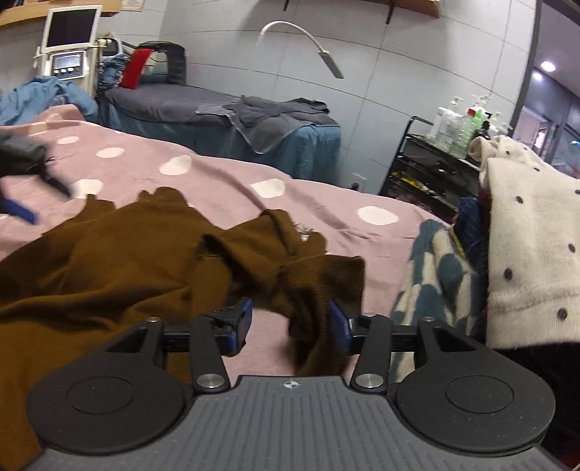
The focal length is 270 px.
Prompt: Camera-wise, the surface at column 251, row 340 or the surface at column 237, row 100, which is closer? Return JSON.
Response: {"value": "surface at column 251, row 340"}

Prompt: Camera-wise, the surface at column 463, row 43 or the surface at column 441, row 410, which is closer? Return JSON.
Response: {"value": "surface at column 441, row 410"}

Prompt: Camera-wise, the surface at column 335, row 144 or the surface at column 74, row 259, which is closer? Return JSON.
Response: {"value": "surface at column 74, row 259"}

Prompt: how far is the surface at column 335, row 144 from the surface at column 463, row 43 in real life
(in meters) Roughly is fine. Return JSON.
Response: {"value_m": 0.83}

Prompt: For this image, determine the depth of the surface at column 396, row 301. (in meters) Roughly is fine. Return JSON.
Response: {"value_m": 0.21}

